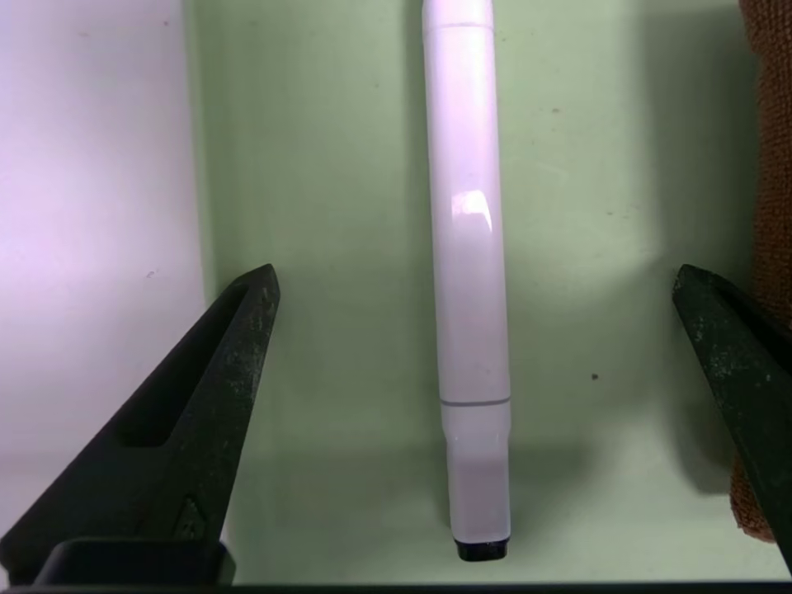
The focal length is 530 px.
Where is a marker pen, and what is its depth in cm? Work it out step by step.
Location: (469, 247)
Edge pixels: (434, 281), (505, 278)
Apparent span = √((505 − 434)² + (281 − 278)²) = 71 px
Real span ≈ 1.5 cm
Depth = focal length × real span ÷ apparent span = 530 × 1.5 ÷ 71 = 11.2 cm
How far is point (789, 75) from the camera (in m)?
0.095
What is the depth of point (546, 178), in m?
0.126
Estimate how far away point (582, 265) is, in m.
0.127
